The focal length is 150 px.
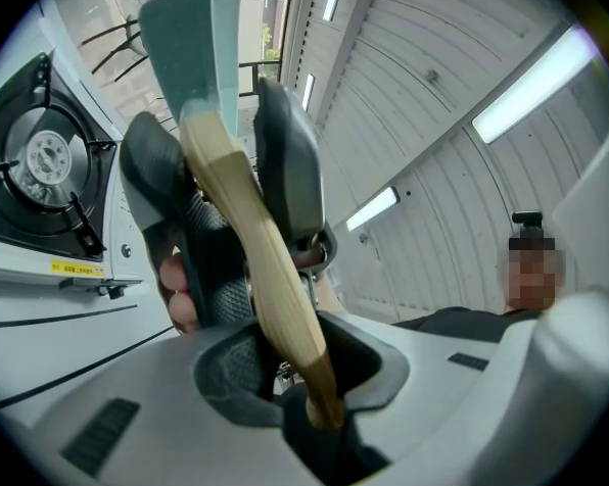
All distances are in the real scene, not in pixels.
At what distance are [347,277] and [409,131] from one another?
291.8 centimetres

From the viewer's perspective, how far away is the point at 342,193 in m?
2.67

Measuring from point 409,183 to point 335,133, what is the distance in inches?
61.18

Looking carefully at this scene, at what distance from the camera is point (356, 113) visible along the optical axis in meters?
1.79

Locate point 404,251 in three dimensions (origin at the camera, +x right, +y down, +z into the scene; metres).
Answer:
(1.387, 0.127, 1.953)

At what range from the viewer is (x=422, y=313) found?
183.3cm

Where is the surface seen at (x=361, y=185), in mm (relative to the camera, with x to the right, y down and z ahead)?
(875, -883, 2215)

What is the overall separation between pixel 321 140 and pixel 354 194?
1.36 m

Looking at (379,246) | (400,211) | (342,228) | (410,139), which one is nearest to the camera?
(410,139)

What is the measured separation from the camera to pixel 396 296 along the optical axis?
224.2 cm

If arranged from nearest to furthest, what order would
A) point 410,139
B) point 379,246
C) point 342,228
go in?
1. point 410,139
2. point 379,246
3. point 342,228

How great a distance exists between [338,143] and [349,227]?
146.0cm

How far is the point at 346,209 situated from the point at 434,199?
4.855 ft

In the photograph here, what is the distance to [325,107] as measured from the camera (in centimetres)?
216.1

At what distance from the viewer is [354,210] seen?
99.50 inches

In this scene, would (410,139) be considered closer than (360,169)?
Yes

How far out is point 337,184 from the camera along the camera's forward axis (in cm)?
271.5

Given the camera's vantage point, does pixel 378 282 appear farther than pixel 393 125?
Yes

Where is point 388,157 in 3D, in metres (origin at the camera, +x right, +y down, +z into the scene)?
(1.055, -1.053, 1.641)

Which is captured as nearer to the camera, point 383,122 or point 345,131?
point 383,122

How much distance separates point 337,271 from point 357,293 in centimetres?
72.8

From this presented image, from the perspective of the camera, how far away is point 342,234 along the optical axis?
3.17m

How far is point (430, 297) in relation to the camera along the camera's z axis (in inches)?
66.33
